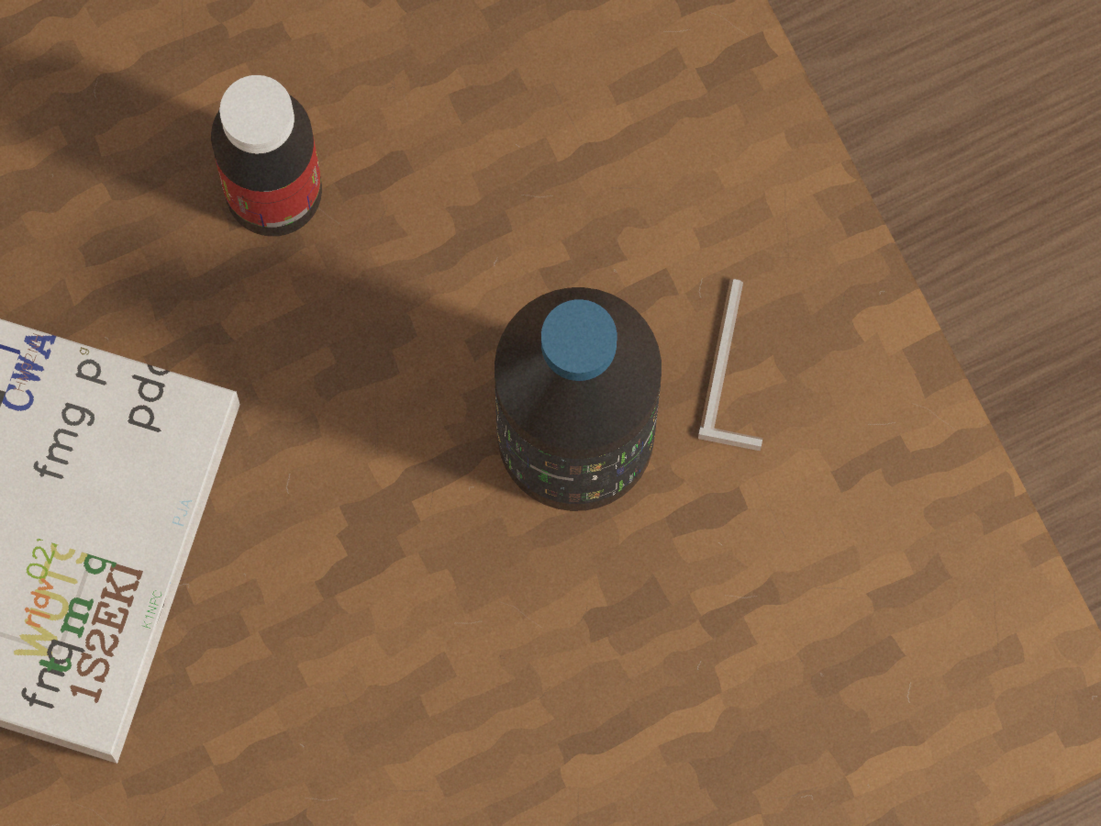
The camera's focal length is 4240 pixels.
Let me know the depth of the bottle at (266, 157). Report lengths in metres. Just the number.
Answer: 1.77
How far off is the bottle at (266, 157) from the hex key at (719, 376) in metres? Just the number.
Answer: 0.22
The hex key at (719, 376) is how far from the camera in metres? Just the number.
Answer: 1.84
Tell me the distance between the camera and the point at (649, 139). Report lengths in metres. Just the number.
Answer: 1.87
